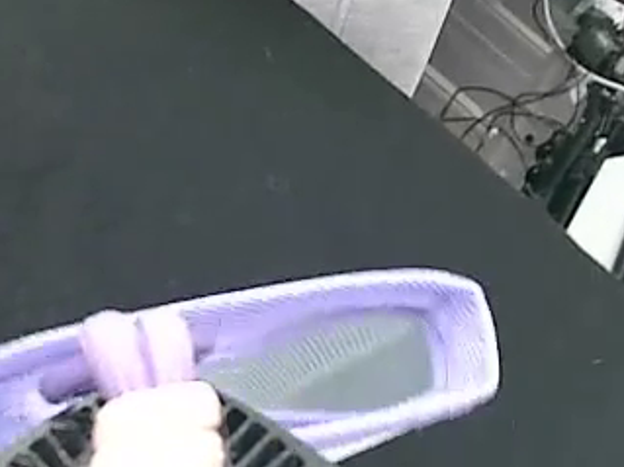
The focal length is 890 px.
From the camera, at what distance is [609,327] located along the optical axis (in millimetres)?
493

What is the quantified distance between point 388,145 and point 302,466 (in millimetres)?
384

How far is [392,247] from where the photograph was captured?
45.9cm

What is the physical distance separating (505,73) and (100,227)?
0.981 meters

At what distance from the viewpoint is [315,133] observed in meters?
0.469

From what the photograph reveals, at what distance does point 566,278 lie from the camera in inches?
19.49

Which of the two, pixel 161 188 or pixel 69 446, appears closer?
pixel 69 446

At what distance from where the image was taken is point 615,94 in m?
1.252

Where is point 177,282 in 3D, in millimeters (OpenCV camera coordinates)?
(-62, 22, 403)

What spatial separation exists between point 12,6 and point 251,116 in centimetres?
13.0

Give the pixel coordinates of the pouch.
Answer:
(358, 350)

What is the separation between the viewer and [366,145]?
0.479 m

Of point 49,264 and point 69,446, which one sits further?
point 49,264

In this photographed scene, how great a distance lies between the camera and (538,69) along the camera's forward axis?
130.8 cm

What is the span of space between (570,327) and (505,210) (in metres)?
0.071

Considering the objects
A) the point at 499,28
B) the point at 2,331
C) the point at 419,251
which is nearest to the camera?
the point at 2,331

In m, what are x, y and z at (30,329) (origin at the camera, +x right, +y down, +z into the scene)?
(-0.120, 0.041, 0.367)

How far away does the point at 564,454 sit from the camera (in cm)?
44.9
